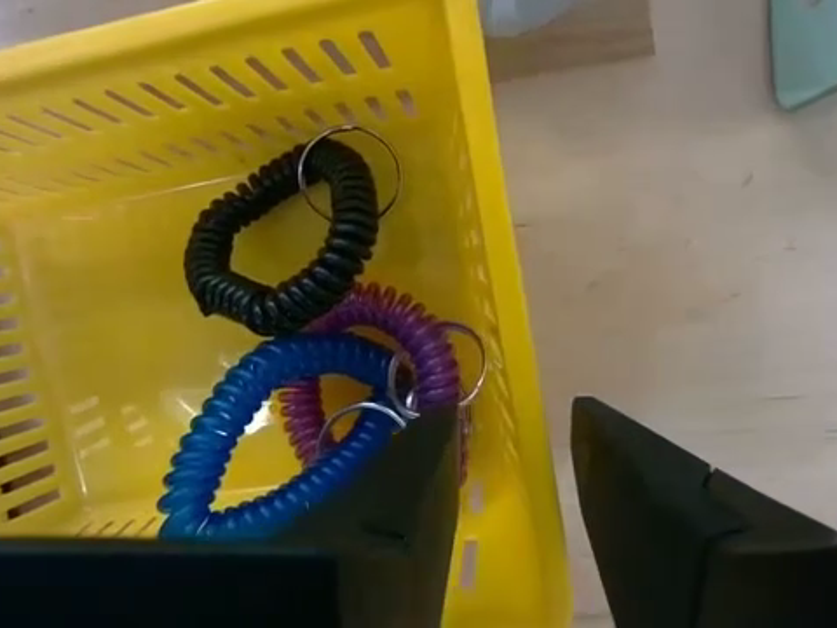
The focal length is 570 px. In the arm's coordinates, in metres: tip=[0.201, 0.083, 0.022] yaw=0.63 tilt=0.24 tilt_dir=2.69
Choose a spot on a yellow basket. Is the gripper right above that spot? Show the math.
Yellow basket: pixel (81, 133)
Where the gripper would land: (519, 417)
Offset right in the image: about -0.093 m
Offset up in the image: about 0.057 m
Image right, in the arm's axes = (cos(yaw), sin(yaw)) = (cos(0.63), sin(0.63)) = (0.808, 0.589)
Image up, in the arm's axes = (-sin(yaw), cos(yaw)) = (-0.589, 0.808)
Move = offset right * image right + offset up * image up = -0.093 * (0.808, 0.589) + 0.057 * (-0.589, 0.808) = (-0.109, -0.009) m
New position = tip + move = (0.201, 0.083) + (-0.109, -0.009) = (0.092, 0.074) m
Length of the move = sqrt((-0.109)^2 + (-0.009)^2) = 0.109 m
Lined up (within 0.02 m)? 0.109 >= 0.02, so no
